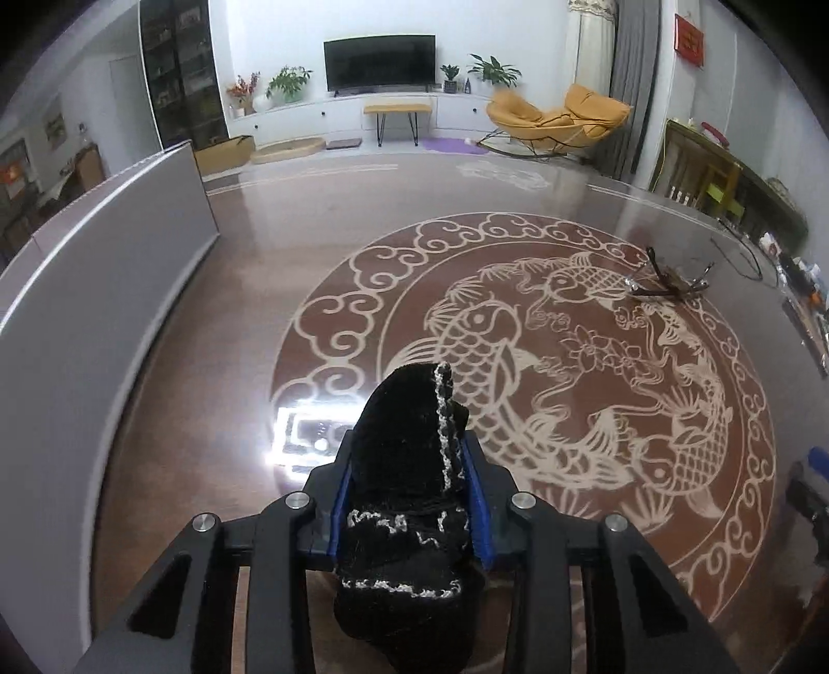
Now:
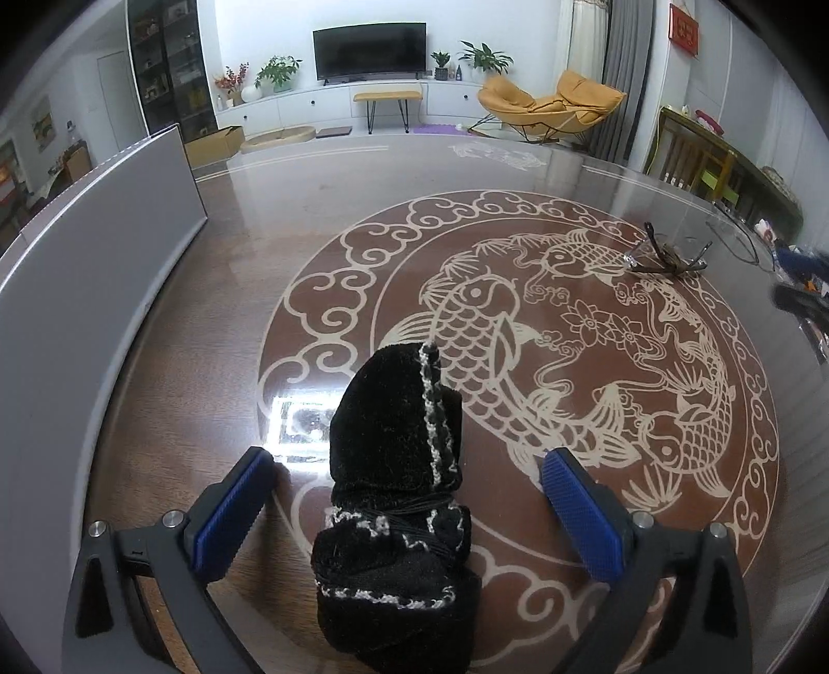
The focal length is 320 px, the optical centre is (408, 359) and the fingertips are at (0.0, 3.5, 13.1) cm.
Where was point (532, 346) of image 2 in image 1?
[531, 372]
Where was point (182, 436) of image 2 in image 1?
[192, 451]
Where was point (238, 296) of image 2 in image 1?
[249, 317]
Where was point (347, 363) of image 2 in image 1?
[354, 386]
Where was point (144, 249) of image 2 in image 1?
[158, 265]
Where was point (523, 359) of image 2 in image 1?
[522, 384]
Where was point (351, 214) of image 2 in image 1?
[360, 236]
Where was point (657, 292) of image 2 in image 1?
[657, 315]
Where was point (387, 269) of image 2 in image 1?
[394, 294]
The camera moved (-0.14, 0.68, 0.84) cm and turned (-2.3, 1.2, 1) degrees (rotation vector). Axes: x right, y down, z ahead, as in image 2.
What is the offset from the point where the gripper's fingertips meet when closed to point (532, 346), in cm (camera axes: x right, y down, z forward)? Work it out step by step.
Match in image 1: (531, 372)
Lens distortion: too large to triangulate
Estimated depth ≈ 16.8 cm
Right of the camera ≈ 6.9 cm
Down from the camera ≈ -0.8 cm
Offset = (right, down, depth) − fingertips = (6.9, -0.8, 16.8) − (0.0, 3.5, 13.1) = (6.9, -4.3, 3.7) cm
If I closed now, would that point be between the fingertips? no
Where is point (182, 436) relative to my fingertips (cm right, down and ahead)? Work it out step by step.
Match in image 1: (192, 451)
Lens distortion: too large to triangulate
Estimated depth ≈ 13.8 cm
Right of the camera ≈ -12.3 cm
Down from the camera ≈ 4.1 cm
Offset = (right, down, depth) − fingertips = (-12.3, 4.1, 13.8) − (0.0, 3.5, 13.1) = (-12.3, 0.6, 0.7) cm
If I closed now, would that point be between the fingertips? no
